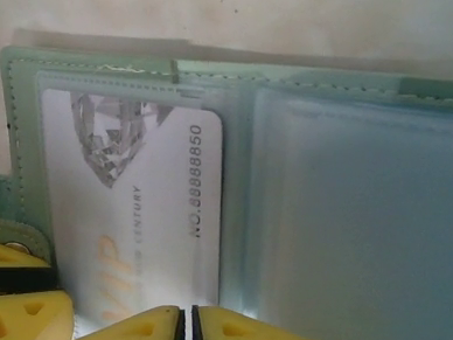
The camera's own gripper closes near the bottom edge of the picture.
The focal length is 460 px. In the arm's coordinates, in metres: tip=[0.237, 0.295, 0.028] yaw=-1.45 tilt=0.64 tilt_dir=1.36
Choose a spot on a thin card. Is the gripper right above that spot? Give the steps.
Thin card: at (133, 166)
Where the gripper would land: (220, 300)
Error right in the picture: about -0.023 m
Error up in the picture: about 0.029 m
Picture right, in the arm's axes = (cos(yaw), sin(yaw)) = (cos(-1.45), sin(-1.45)) = (0.121, -0.993)
Picture up, in the arm's axes = (-sin(yaw), cos(yaw)) = (0.993, 0.121)
Move = error right * picture right + error up * picture up = -0.023 * (0.121, -0.993) + 0.029 * (0.993, 0.121) = (0.026, 0.026) m
Goal = tip + move = (0.237, 0.295) + (0.026, 0.026) = (0.263, 0.321) m
Length of the move = sqrt(0.026^2 + 0.026^2) = 0.037 m
Lined up (within 0.02 m)? 0.037 >= 0.02, so no
